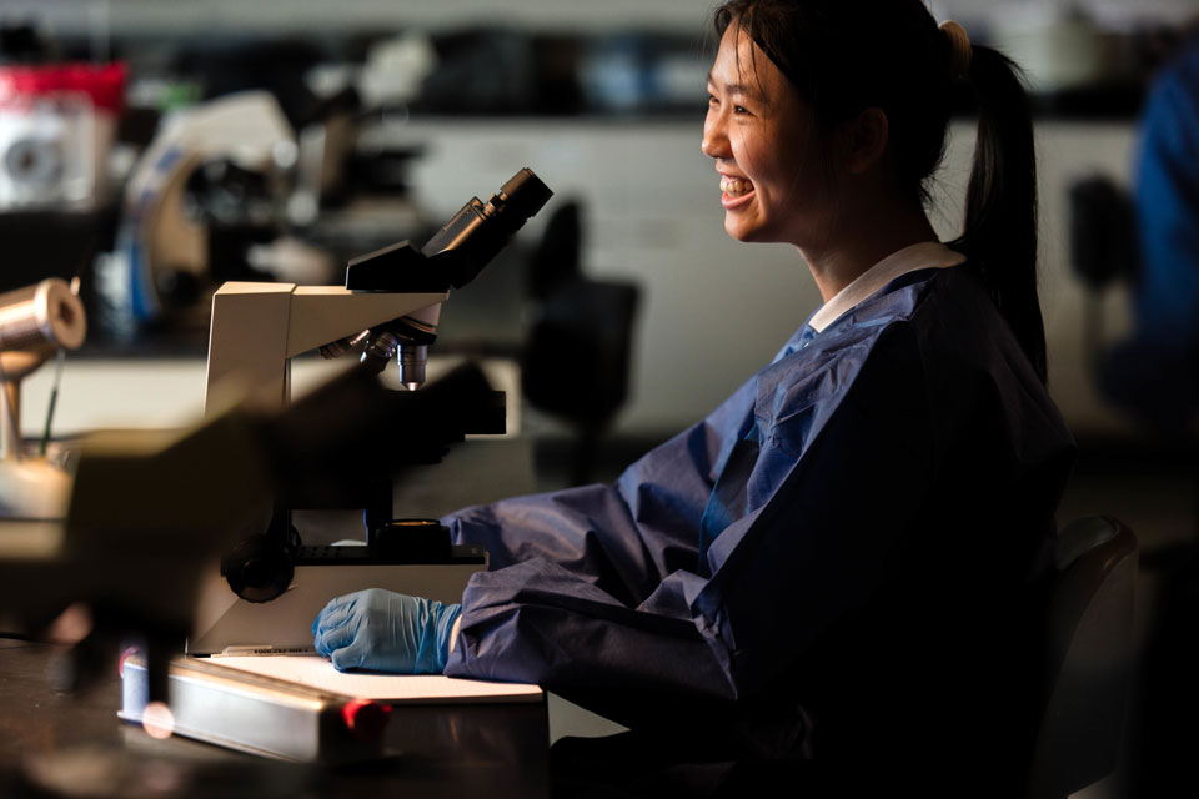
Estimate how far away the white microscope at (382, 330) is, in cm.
196.7
